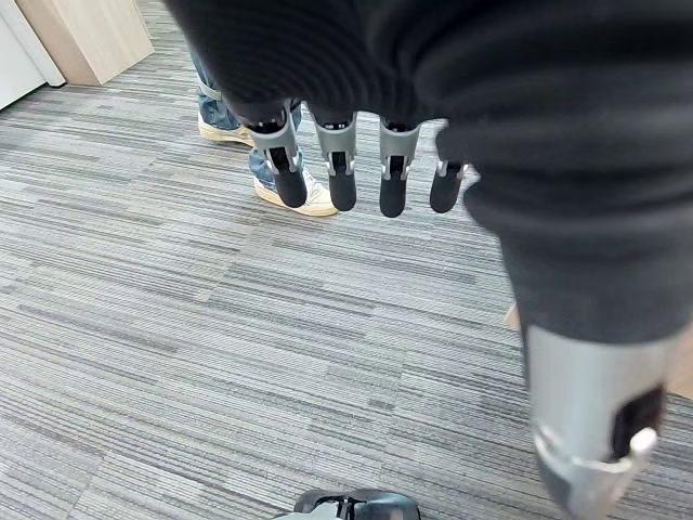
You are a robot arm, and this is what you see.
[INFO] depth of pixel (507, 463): 495 millimetres
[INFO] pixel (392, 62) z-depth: 66 millimetres
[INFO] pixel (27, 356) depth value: 638 millimetres
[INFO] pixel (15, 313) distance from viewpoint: 703 millimetres
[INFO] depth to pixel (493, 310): 651 millimetres
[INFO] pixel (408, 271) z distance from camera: 723 millimetres
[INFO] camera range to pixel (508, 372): 573 millimetres
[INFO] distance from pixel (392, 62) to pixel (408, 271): 666 millimetres
